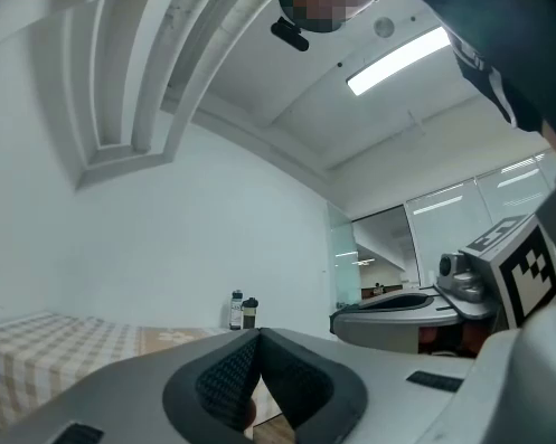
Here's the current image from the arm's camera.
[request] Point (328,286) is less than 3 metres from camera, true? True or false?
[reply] true
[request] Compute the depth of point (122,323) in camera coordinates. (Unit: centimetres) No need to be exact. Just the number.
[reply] 59
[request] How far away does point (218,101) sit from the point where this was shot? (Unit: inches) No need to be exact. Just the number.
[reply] 76
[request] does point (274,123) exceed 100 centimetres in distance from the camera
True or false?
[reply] true
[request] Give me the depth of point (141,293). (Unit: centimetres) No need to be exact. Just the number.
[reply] 72
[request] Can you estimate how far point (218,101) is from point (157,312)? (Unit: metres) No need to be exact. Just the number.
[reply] 2.44
